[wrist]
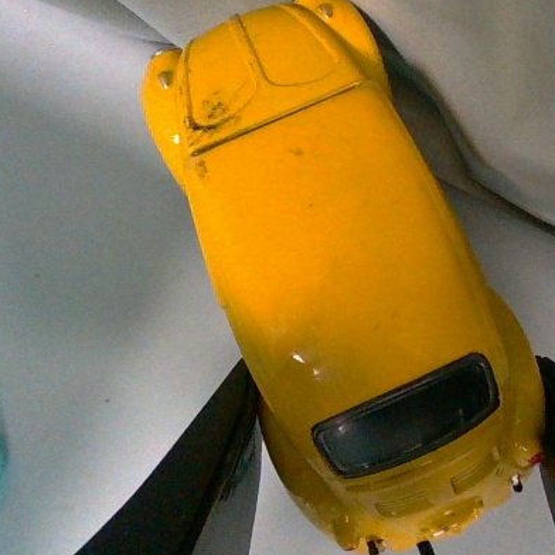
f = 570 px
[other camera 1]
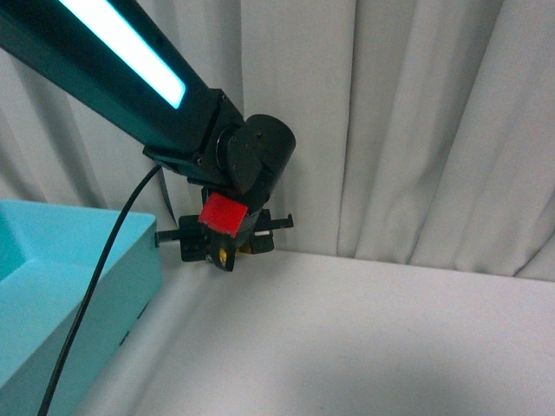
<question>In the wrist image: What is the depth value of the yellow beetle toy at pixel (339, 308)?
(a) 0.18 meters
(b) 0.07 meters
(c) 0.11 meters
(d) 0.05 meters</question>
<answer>(b) 0.07 meters</answer>
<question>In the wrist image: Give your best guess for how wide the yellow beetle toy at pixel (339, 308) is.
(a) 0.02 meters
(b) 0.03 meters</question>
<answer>(b) 0.03 meters</answer>
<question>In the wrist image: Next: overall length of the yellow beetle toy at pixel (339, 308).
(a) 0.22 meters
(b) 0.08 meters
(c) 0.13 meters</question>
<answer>(b) 0.08 meters</answer>
